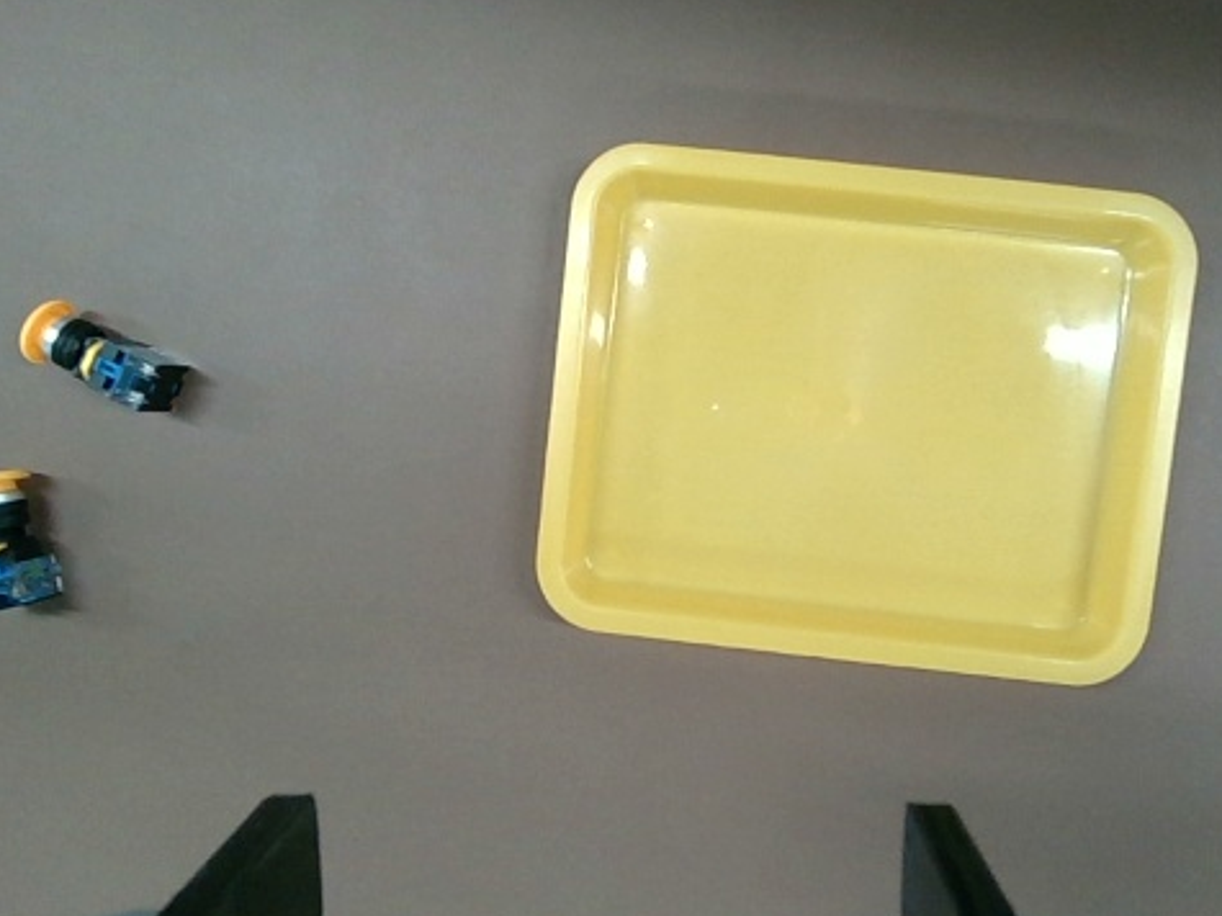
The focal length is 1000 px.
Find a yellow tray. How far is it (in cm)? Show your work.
Location: (870, 415)
Opposite edges: (554, 382), (1173, 446)
Size in the image = sqrt((1173 - 554)**2 + (446 - 382)**2) = 622 px
True size ~ 33.5 cm
Depth = focal length * true size / size in the image = 1000 * 33.5 / 622 = 53.9 cm
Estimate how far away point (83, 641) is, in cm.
59.0
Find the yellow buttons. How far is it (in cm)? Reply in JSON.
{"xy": [6, 536], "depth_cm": 56.0}
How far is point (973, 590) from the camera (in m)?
0.562
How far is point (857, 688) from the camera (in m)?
0.568
